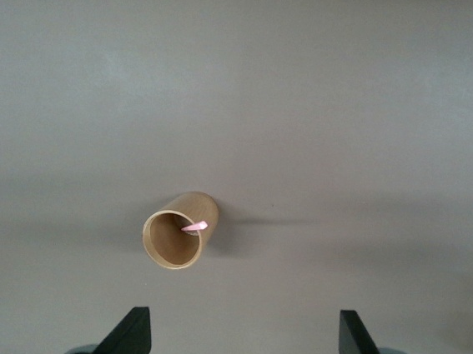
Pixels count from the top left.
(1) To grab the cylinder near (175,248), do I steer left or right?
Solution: Pretty sure it's left.
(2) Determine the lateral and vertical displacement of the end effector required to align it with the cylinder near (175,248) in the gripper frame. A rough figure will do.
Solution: Move 13 centimeters to the left and 5 centimeters down.
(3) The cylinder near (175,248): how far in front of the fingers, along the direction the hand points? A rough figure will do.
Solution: The cylinder near (175,248): 31 centimeters.
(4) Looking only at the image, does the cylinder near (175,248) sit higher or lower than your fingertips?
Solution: In the image, the cylinder near (175,248) appears higher than the fingertips.
